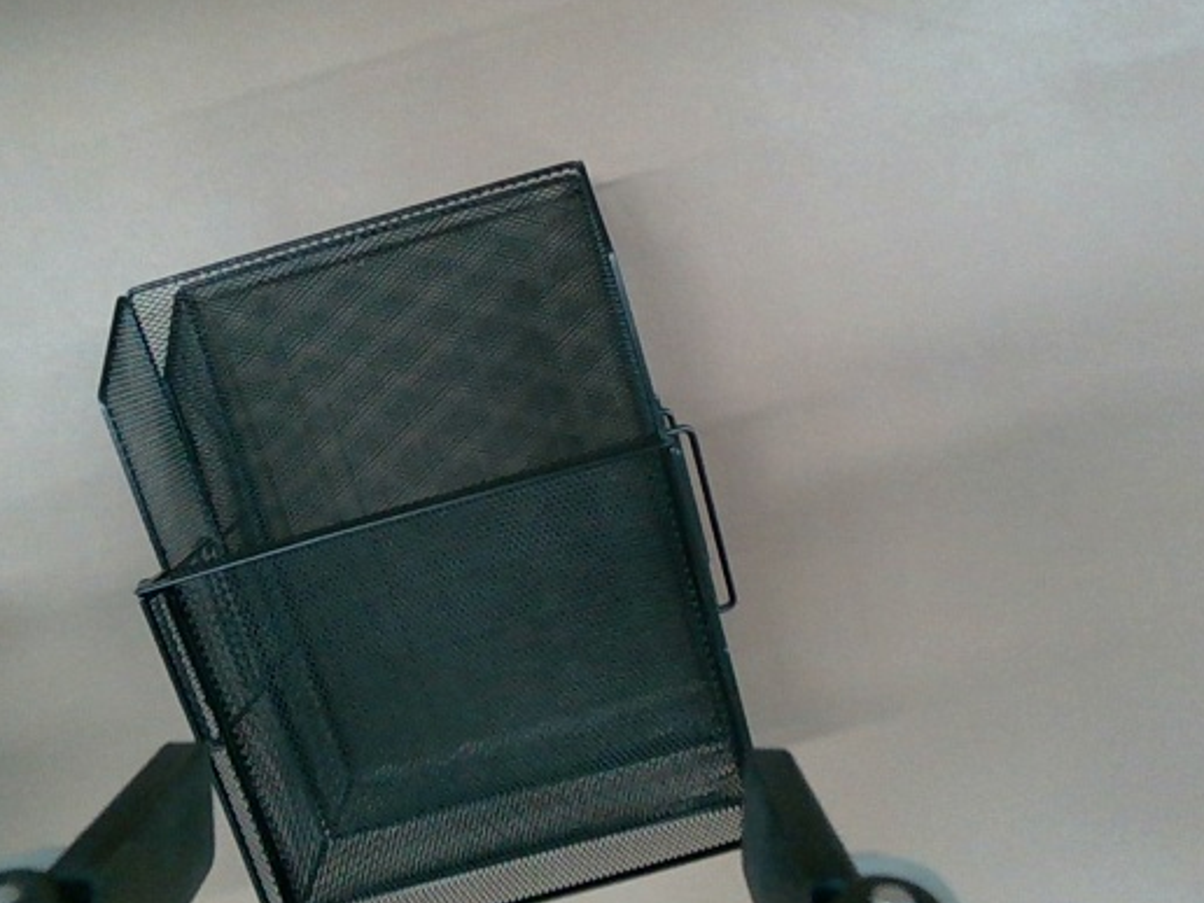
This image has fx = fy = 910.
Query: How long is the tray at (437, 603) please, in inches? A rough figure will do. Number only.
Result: 14
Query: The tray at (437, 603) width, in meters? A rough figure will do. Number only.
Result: 0.25
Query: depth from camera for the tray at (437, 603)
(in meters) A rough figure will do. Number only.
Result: 0.55
